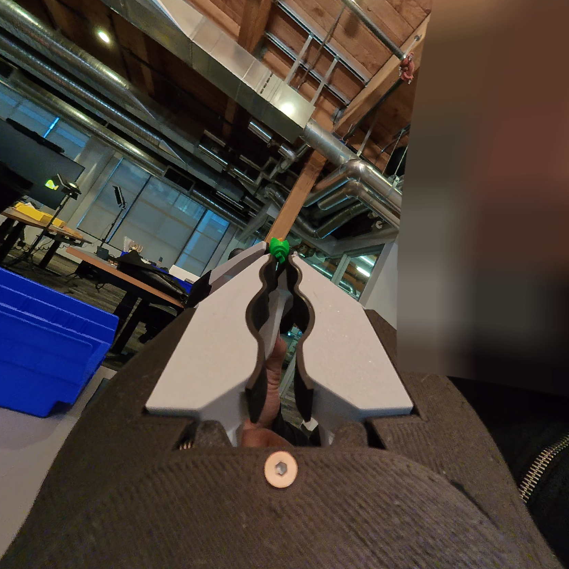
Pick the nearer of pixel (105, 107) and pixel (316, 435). pixel (316, 435)
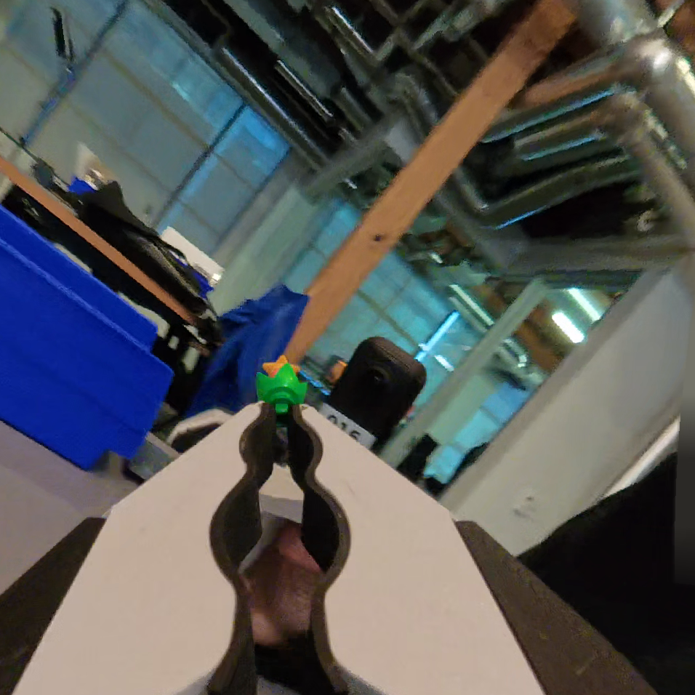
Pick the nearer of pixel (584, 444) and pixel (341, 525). pixel (341, 525)
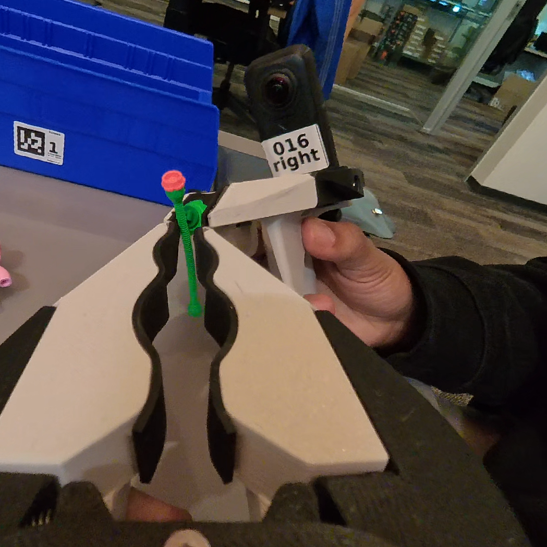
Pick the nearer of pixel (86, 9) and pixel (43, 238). pixel (43, 238)
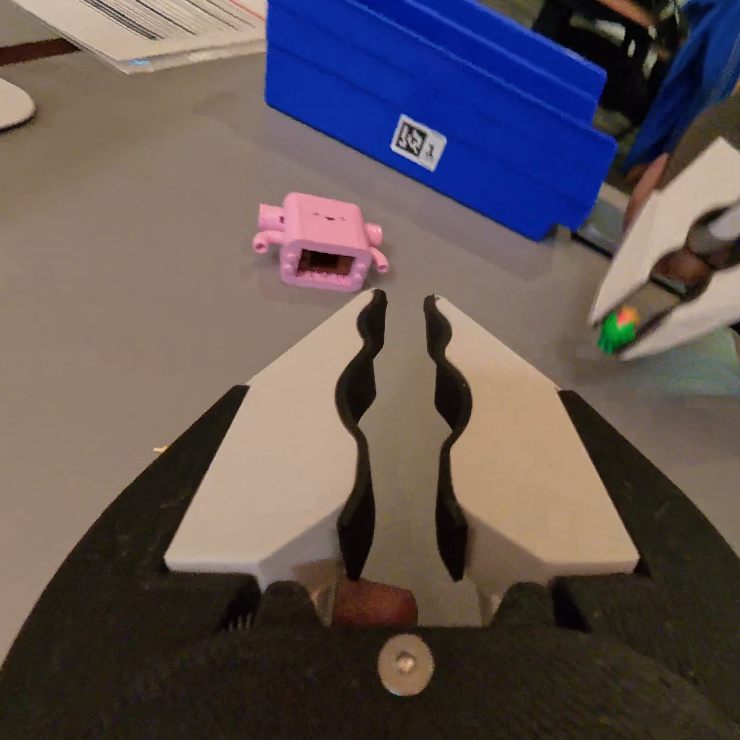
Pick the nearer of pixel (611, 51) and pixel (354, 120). pixel (354, 120)
